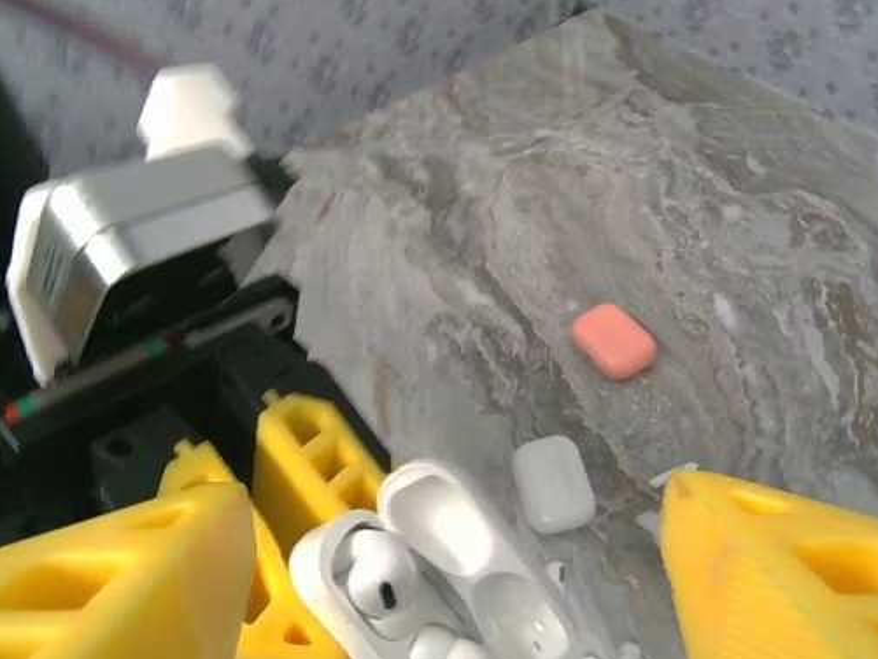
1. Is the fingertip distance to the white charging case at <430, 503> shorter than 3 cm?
nope
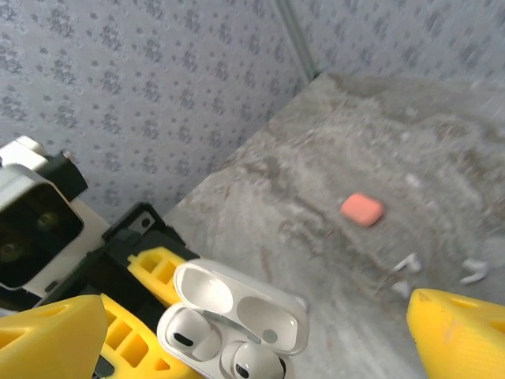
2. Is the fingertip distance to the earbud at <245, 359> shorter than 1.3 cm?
nope
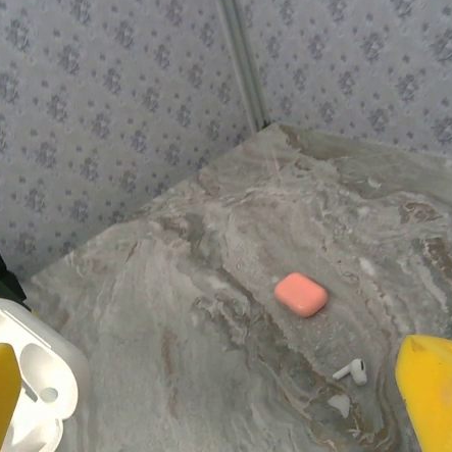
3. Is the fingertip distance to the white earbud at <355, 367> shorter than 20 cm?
nope
